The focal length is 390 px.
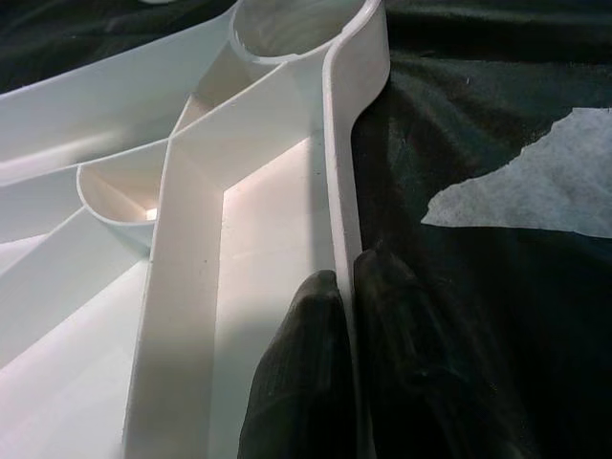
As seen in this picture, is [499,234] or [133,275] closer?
[499,234]

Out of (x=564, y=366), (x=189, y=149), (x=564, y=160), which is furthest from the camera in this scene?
(x=189, y=149)

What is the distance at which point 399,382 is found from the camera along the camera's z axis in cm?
6.0

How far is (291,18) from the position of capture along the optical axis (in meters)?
0.15

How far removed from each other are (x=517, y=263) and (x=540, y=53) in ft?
0.24

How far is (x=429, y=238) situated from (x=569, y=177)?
42mm

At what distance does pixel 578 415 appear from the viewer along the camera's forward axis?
0.09 m

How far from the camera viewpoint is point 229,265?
141 millimetres

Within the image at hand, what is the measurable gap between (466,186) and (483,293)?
3.3cm

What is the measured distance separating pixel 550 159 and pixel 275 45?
0.358ft

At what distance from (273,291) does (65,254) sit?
0.09m

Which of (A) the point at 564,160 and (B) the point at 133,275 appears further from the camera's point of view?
(B) the point at 133,275

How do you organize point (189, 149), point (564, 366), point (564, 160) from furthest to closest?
point (189, 149) → point (564, 160) → point (564, 366)

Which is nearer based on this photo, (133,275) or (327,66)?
(327,66)

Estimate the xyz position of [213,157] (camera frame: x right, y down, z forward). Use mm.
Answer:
(-38, -29, 151)

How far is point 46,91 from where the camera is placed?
0.20 m

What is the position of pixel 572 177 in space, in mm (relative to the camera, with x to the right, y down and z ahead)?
(73, -15, 107)

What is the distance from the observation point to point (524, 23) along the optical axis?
0.13 meters

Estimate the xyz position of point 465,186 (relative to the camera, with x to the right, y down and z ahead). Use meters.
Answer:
(0.047, -0.013, 0.117)

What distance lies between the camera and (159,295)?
4.88 inches

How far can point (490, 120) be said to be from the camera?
0.12 m

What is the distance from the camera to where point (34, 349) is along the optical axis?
0.547 feet

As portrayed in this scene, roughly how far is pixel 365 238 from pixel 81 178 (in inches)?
4.62
